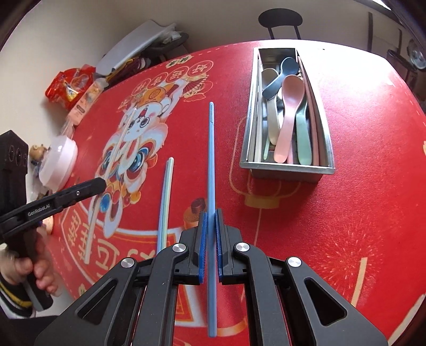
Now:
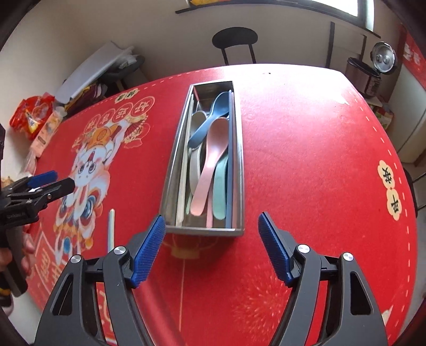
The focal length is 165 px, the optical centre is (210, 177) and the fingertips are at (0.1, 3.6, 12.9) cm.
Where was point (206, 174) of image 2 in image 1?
[288, 119]
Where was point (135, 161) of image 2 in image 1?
[199, 112]
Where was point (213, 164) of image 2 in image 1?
[293, 112]
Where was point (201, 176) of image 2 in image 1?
[283, 121]
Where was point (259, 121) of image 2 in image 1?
[323, 86]
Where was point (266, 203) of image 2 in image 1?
[341, 155]
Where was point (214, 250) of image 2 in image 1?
[294, 198]
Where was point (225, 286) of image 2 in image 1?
[304, 240]
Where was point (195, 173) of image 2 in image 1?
[274, 118]
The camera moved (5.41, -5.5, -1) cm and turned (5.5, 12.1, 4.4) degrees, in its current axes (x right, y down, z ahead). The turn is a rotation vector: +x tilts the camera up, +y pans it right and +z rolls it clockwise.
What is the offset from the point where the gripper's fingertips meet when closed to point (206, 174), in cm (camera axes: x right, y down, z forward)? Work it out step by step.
Match in image 1: (288, 119)
Lens distortion: too large to triangulate
Depth ~ 21.2 cm
Right of the camera = (x - centre x) * depth / focal length = (206 - 210) * 21.2 / 165 = -0.5 cm
Down from the camera = (y - centre y) * depth / focal length = (174 - 177) * 21.2 / 165 = -0.4 cm
Offset = (right, down, depth) - fingertips = (-0.5, -0.4, 21.2) - (0.1, 3.6, 12.9) = (-0.6, -4.0, 8.3) cm
Would the fingertips close on that exact spot? no
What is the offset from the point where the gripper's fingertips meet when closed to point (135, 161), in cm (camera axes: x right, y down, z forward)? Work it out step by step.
Match in image 1: (199, 112)
Lens distortion: too large to triangulate
Depth ~ 28.5 cm
Right of the camera ~ -13.9 cm
Down from the camera ~ -2.9 cm
Offset = (right, down, depth) - fingertips = (-13.9, -2.9, 28.5) - (0.1, 3.6, 12.9) = (-14.0, -6.5, 15.6) cm
Would the fingertips close on that exact spot? no
